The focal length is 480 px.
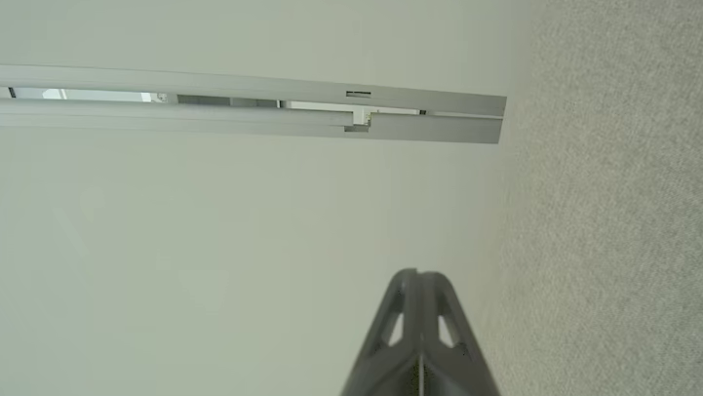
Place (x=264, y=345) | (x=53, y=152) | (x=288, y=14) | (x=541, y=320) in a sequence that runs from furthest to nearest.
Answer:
(x=264, y=345)
(x=53, y=152)
(x=288, y=14)
(x=541, y=320)

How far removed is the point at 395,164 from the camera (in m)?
0.771

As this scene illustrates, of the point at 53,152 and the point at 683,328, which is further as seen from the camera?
the point at 53,152

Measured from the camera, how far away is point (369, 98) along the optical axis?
72.3 centimetres

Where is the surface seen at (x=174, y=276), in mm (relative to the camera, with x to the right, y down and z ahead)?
(-312, 141, 884)

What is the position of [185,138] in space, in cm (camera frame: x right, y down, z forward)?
(-24.5, -8.7, 76.4)

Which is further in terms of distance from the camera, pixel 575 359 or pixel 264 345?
pixel 264 345

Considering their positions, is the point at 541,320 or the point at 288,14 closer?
the point at 541,320

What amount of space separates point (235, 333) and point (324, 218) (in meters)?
0.317

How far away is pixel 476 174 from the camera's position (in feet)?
2.541

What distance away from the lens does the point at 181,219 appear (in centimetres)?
83.1

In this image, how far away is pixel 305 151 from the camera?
766 millimetres

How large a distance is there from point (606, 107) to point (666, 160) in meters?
0.056

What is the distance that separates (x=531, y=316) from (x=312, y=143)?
520 mm

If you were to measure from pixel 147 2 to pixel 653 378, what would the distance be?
27.93 inches

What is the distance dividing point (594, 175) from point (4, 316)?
1.060 metres

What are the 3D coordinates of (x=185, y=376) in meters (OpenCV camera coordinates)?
(-0.342, 0.372, 1.008)

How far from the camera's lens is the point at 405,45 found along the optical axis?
0.686 metres

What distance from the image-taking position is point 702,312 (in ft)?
0.505

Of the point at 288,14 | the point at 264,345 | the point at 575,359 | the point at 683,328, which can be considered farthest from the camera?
the point at 264,345

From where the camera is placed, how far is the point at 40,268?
0.886m

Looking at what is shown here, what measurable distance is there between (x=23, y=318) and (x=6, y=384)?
17.6cm

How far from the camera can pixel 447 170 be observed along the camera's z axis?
773 mm
